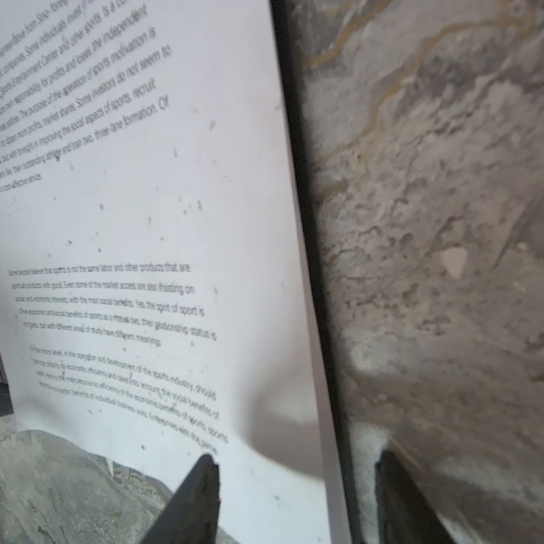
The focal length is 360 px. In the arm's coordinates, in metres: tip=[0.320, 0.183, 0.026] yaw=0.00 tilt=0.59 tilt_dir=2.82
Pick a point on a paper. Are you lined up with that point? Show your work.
Paper: at (99, 73)
Spot straight below the gripper: (307, 454)
Error right in the picture ≈ -0.072 m
Error up in the picture ≈ 0.098 m
Picture right, in the arm's axes = (cos(yaw), sin(yaw)) = (cos(0.00), sin(0.00)) = (1.000, 0.000)
Picture up, in the arm's axes = (-sin(yaw), cos(yaw)) = (0.000, 1.000)
Move = error right × picture right + error up × picture up = -0.072 × (1.000, 0.000) + 0.098 × (0.000, 1.000) = (-0.072, 0.098) m
Target = tip + move = (0.320, 0.183) + (-0.072, 0.098) = (0.248, 0.281) m
Length of the move = √((-0.072)² + 0.098²) = 0.122 m
Lined up (within 0.02 m)? 0.122 ≥ 0.02, so no
